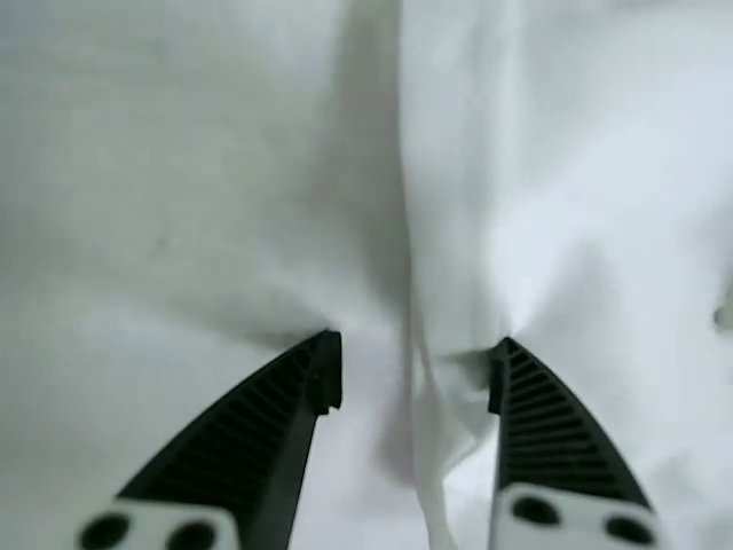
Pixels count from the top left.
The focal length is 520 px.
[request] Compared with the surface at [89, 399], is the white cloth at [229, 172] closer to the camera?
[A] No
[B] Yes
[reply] [B]
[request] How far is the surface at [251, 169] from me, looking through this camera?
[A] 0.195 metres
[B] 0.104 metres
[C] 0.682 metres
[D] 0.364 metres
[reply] [B]
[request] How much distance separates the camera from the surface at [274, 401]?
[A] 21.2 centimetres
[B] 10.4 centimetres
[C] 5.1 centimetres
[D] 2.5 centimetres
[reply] [B]
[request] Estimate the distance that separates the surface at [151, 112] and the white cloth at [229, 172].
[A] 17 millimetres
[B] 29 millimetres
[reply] [A]
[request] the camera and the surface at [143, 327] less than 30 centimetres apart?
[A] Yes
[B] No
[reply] [A]
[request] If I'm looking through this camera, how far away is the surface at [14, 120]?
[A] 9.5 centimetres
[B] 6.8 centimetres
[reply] [A]
